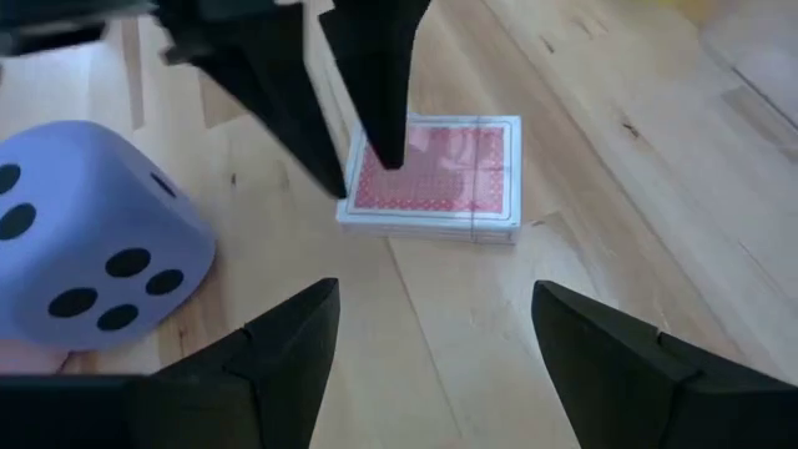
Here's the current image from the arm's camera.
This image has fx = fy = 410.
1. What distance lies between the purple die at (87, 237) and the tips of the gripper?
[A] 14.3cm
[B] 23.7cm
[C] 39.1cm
A
